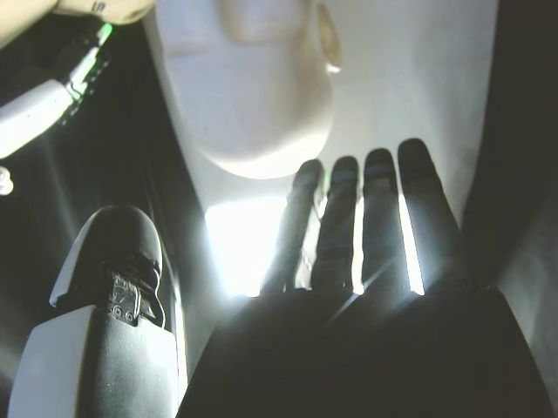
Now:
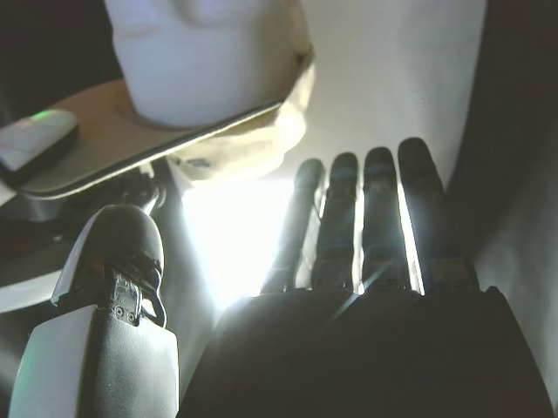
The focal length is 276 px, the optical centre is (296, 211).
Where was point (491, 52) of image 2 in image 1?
[504, 62]
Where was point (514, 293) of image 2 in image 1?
[545, 302]
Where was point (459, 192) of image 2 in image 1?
[481, 200]
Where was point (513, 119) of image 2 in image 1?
[531, 125]
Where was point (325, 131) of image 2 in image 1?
[344, 145]
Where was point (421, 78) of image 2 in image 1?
[437, 90]
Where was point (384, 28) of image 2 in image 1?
[399, 44]
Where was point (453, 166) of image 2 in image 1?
[473, 174]
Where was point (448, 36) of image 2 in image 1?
[461, 49]
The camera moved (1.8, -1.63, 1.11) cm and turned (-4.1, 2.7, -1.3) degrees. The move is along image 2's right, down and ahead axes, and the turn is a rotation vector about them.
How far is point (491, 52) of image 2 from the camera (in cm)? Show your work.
Same point in image 1: (504, 62)
Lens distortion: too large to triangulate
Depth by eye: about 39.0 cm
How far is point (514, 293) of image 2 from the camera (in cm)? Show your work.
Same point in image 1: (545, 302)
Lens distortion: too large to triangulate
Depth by eye: about 52.9 cm
